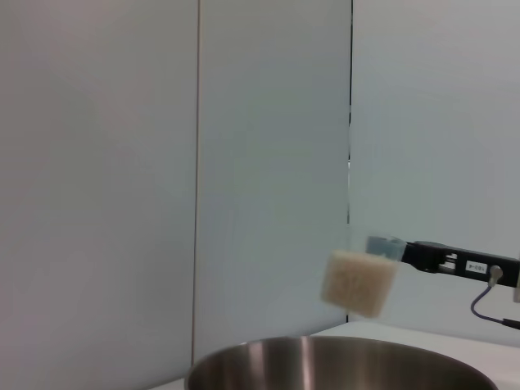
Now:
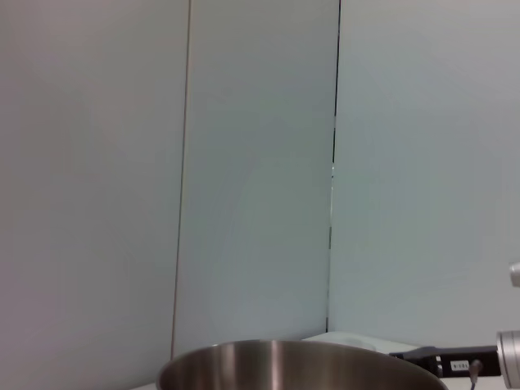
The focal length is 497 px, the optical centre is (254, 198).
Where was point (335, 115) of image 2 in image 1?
[349, 102]
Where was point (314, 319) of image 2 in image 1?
[332, 316]
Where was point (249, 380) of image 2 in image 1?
[279, 379]
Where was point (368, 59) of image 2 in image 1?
[382, 43]
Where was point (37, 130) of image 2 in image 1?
[47, 122]
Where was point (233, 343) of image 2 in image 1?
[261, 341]
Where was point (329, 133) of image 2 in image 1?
[344, 121]
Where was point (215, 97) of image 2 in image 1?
[228, 84]
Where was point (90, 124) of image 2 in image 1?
[102, 114]
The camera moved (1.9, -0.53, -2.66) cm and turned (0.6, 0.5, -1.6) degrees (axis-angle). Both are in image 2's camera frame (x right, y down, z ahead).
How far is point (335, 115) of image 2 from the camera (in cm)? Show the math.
Match in image 1: (349, 102)
Lens distortion: small
Corrected for the turn = (349, 102) rotated by (-0.6, -0.5, 1.6) degrees = (347, 110)
Parallax in x = 347 − 335 = 12 px
Pixels from centre = 347 − 254 = 93 px
Depth = (focal length × move right − pixels from centre × move ahead) ÷ parallax = (497 × 1.9 − 93 × (-2.66)) ÷ 12 = (944.3 − (-247.38)) ÷ 12 = 1191.68 ÷ 12 = 99.3 cm
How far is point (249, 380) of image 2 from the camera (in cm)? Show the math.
Match in image 1: (279, 379)
Lens distortion: small
Corrected for the turn = (279, 379) rotated by (-0.6, -0.5, 1.6) degrees = (270, 385)
Parallax in x = 270 − 249 = 21 px
Pixels from centre = 270 − 254 = 16 px
Depth = (focal length × move right − pixels from centre × move ahead) ÷ parallax = (497 × 1.9 − 16 × (-2.66)) ÷ 21 = (944.3 − (-42.56)) ÷ 21 = 986.86 ÷ 21 = 47.0 cm
